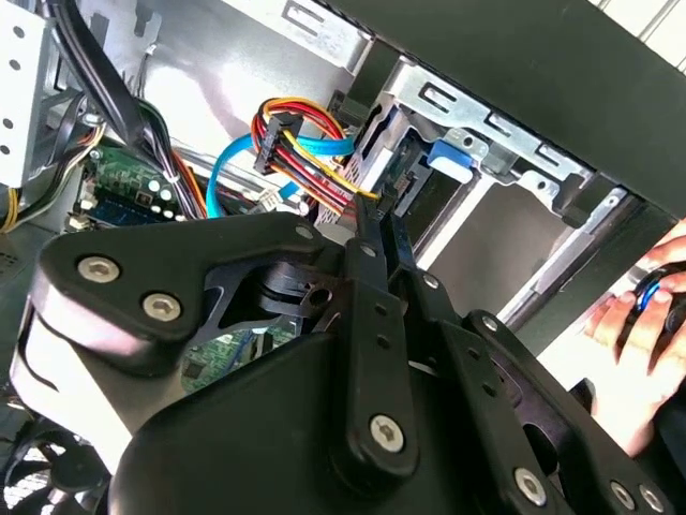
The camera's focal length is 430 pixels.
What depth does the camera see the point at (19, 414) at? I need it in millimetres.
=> About 350 millimetres.
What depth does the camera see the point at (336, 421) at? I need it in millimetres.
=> About 67 millimetres.
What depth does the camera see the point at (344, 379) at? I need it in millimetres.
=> About 72 millimetres.
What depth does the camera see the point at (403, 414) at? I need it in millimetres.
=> About 69 millimetres.
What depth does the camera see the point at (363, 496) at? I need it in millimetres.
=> About 61 millimetres.
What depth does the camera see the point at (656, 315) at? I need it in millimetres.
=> About 351 millimetres.
